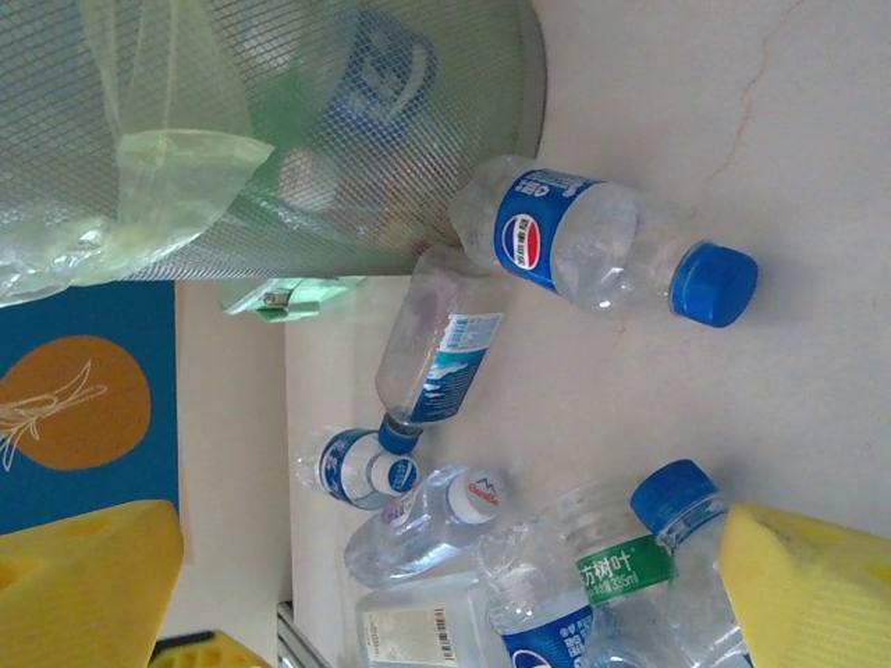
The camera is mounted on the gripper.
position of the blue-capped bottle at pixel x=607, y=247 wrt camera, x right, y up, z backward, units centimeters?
6.7, 3.5, -22.2
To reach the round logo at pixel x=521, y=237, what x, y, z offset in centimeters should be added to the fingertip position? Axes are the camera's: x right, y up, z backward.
3.6, 7.9, -16.4
